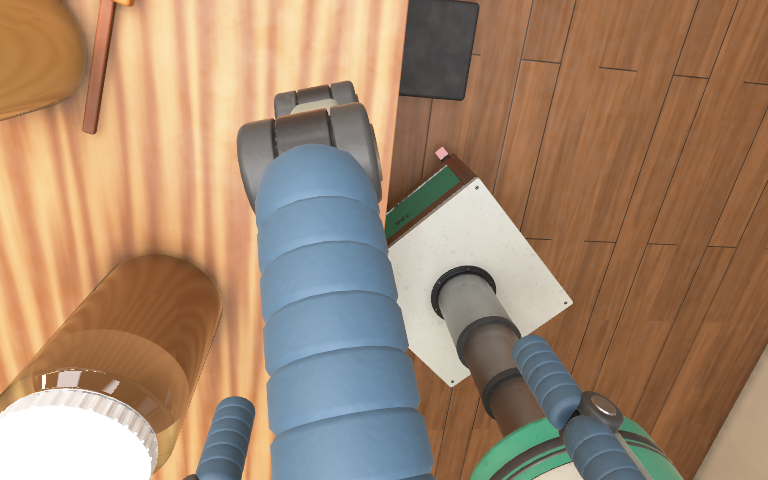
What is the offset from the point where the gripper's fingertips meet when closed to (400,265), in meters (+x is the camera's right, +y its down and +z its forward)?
(0.053, 0.046, 1.101)

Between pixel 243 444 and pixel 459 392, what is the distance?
1.902 meters

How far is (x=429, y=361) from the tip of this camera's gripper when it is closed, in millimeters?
1320

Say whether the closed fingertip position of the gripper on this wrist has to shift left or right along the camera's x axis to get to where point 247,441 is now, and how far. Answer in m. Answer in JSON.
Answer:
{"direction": "left", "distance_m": 0.046}

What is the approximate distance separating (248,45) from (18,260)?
466 mm

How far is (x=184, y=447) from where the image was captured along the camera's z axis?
854 mm

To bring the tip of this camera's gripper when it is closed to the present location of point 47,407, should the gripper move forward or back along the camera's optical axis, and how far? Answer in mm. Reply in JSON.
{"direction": "forward", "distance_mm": 243}

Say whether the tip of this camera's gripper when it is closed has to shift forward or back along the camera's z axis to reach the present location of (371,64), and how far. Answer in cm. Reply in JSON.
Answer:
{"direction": "forward", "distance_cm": 43.1}

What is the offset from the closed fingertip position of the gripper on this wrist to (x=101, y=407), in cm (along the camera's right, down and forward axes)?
(-26.6, 13.6, 26.2)

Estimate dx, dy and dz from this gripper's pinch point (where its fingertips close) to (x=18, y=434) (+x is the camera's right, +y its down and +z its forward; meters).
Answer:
(-0.339, 0.158, 0.252)

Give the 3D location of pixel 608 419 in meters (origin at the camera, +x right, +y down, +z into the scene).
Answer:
(0.073, 0.059, 0.147)

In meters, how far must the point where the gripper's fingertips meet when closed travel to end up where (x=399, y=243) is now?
1.072

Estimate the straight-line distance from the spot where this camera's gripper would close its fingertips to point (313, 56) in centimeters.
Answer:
50.4

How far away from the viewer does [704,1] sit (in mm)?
1374

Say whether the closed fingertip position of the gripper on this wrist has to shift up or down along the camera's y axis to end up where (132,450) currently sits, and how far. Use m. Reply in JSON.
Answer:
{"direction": "down", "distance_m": 0.184}

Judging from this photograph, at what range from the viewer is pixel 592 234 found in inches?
66.14

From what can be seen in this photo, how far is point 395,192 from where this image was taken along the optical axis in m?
1.521

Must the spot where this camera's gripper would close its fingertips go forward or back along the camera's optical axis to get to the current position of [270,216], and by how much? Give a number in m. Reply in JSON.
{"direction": "back", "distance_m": 0.122}

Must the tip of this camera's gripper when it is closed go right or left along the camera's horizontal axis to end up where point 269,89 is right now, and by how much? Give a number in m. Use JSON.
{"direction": "left", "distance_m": 0.147}

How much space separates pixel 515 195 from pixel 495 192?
75mm
